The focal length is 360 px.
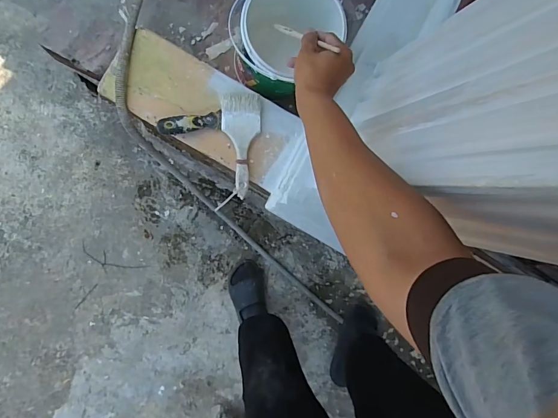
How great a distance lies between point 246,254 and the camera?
1.19 m

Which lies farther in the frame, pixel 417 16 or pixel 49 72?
pixel 49 72

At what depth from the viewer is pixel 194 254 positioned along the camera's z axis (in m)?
1.15

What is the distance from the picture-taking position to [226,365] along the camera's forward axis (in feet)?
3.94

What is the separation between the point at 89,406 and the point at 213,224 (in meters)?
0.67

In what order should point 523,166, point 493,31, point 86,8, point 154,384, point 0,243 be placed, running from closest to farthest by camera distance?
point 523,166 → point 493,31 → point 86,8 → point 0,243 → point 154,384

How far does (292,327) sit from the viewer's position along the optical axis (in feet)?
4.10

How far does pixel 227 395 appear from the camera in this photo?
3.924 feet

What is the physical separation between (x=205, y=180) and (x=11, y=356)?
78.0 cm

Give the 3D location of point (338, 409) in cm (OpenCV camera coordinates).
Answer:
(19.2, 67.1, 130.1)

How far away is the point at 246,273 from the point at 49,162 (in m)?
0.69

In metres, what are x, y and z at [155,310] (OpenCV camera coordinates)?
(-0.392, 0.315, 1.137)

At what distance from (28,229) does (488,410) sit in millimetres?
1189

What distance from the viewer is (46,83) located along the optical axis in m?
1.02

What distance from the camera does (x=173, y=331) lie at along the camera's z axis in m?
1.16

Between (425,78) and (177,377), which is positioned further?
(177,377)

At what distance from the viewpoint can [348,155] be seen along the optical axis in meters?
0.38

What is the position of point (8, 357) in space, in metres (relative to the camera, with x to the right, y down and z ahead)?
(-0.812, 0.441, 1.058)

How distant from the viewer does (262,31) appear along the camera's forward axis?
0.68 metres

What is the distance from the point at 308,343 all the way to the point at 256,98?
0.90 m

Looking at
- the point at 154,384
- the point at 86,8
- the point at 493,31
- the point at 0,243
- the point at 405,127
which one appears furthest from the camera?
the point at 154,384

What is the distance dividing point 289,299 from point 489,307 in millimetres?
1043

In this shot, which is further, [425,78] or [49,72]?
[49,72]
